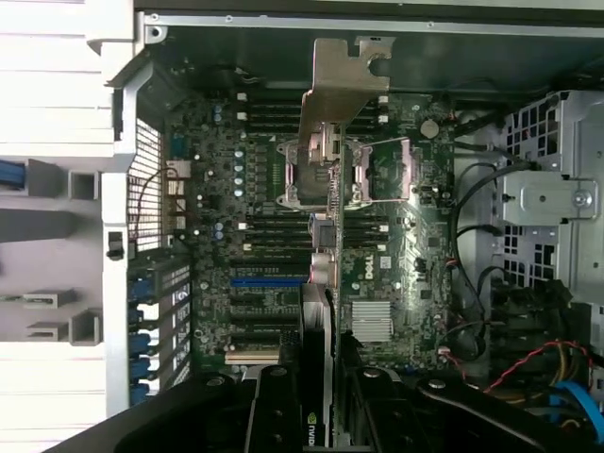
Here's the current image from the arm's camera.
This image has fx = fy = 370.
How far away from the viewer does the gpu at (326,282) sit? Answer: 15.1 centimetres
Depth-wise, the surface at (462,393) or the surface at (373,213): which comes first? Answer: The surface at (462,393)
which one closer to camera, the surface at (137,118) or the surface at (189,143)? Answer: The surface at (137,118)
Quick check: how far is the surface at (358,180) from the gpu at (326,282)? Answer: 26.2 centimetres
